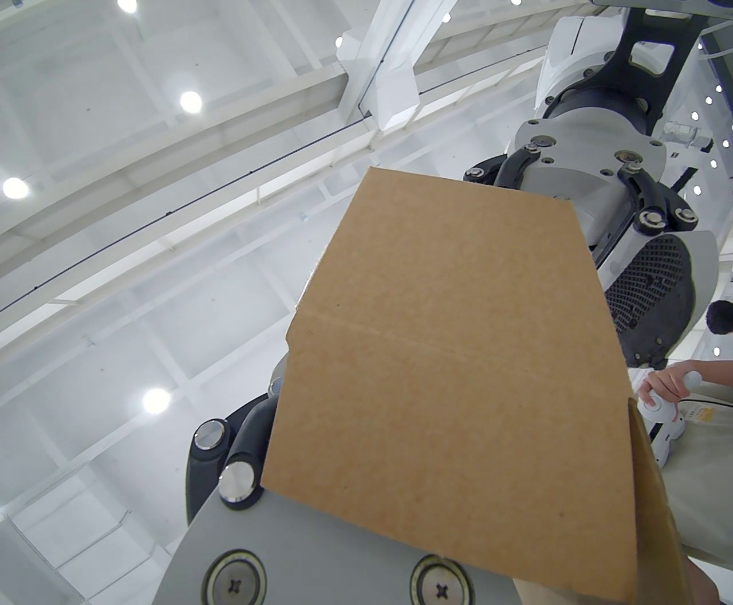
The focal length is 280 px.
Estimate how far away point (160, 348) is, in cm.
332.3
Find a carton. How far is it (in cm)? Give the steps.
Location: (453, 366)
Edges: (287, 343), (635, 409)
Size in the image = sqrt((635 - 287)**2 + (409 - 343)**2) = 354 px
Real size ~ 7.7 cm
Distance = focal length * real size / size in the image = 280 * 7.7 / 354 = 6.1 cm
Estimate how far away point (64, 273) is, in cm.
264.9
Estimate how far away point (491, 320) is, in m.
0.06
